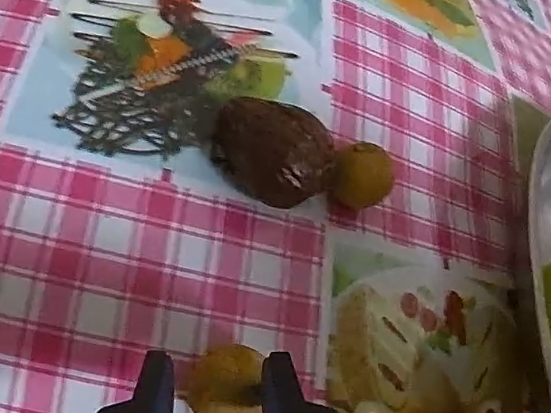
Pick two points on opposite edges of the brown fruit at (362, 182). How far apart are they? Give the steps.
Real size ≈ 2.5 cm
Endpoints: (358, 210), (369, 143)
Size in the image = √((369 - 358)² + (210 - 143)²) = 68 px
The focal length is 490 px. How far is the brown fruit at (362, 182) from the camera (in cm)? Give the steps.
Depth = focal length × real size / size in the image = 490 × 2.5 / 68 = 18.0 cm
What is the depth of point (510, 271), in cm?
20.7
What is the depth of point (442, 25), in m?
0.248
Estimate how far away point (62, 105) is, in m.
0.163
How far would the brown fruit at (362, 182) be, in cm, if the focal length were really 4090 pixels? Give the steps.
Depth = focal length × real size / size in the image = 4090 × 2.5 / 68 = 150.4 cm
